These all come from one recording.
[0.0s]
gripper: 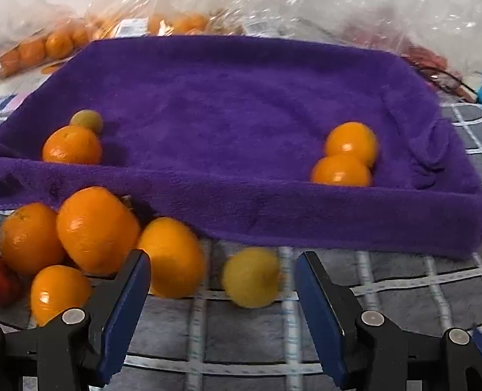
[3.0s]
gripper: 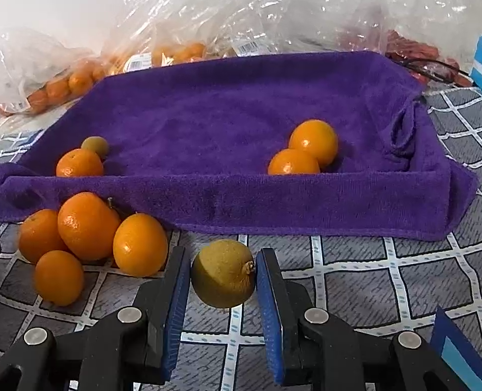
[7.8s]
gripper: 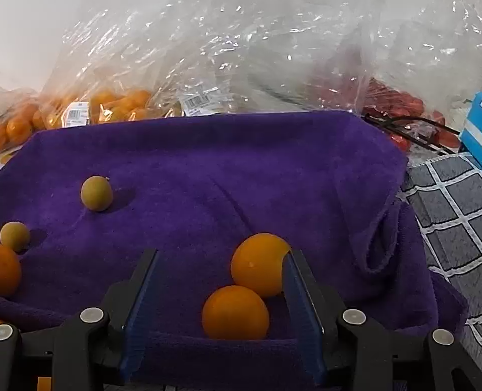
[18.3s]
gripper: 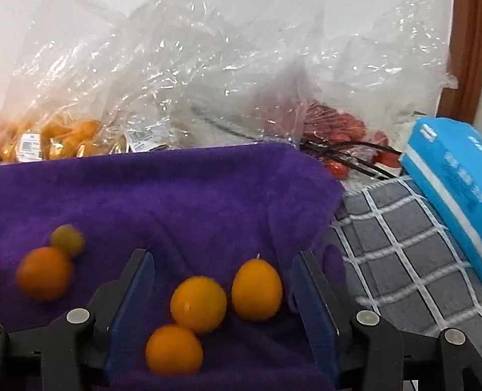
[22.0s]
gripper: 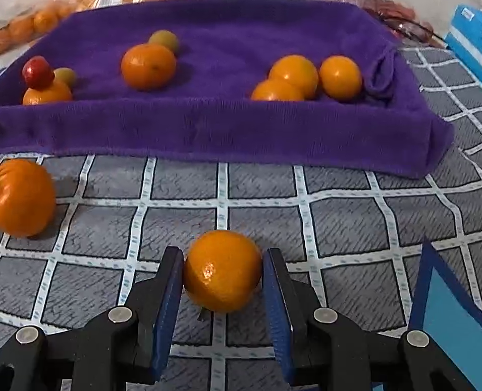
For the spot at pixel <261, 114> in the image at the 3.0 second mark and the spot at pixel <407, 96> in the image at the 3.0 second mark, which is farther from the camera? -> spot at pixel <261, 114> in the image at the 3.0 second mark
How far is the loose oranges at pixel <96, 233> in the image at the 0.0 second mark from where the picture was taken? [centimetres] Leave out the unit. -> 12.3
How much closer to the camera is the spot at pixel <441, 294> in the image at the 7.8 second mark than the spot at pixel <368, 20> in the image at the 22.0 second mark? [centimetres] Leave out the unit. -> 10.9
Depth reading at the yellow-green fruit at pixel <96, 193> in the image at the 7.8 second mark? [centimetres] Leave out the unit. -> 21.7
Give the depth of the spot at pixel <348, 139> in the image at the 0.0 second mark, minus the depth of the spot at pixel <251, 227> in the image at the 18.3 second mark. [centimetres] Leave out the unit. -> -6.7
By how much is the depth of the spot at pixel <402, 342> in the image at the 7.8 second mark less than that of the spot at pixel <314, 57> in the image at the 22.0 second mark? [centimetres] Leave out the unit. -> 18.0
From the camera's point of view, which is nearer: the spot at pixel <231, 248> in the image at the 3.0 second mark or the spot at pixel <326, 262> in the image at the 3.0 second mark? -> spot at pixel <231, 248> in the image at the 3.0 second mark
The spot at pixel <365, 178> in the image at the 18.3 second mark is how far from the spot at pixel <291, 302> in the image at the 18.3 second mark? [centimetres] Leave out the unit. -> 15.9
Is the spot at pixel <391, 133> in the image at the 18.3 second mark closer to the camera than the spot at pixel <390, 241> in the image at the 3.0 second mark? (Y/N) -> N
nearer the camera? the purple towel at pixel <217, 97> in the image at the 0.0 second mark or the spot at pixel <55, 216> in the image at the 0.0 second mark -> spot at pixel <55, 216> in the image at the 0.0 second mark
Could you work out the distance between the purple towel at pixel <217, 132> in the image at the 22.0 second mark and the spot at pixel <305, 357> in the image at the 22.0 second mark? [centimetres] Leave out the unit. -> 12.2
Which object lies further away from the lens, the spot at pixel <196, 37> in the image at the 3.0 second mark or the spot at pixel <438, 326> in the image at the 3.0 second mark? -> spot at pixel <196, 37> in the image at the 3.0 second mark
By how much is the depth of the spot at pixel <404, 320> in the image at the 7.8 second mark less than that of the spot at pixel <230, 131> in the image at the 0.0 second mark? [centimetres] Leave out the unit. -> 10.1
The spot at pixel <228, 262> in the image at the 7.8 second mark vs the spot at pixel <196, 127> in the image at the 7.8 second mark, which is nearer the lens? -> spot at pixel <228, 262> in the image at the 7.8 second mark
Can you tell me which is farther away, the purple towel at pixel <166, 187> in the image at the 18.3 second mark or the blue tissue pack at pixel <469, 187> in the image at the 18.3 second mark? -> purple towel
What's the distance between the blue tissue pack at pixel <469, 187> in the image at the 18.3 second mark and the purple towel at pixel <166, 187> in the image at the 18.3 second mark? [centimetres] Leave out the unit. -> 26.3
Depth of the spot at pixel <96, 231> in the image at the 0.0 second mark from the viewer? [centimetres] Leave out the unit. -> 12.3
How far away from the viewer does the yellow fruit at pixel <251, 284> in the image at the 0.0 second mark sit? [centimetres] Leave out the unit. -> 12.9
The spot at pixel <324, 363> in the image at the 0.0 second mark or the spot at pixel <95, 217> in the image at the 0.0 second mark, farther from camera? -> spot at pixel <95, 217> in the image at the 0.0 second mark
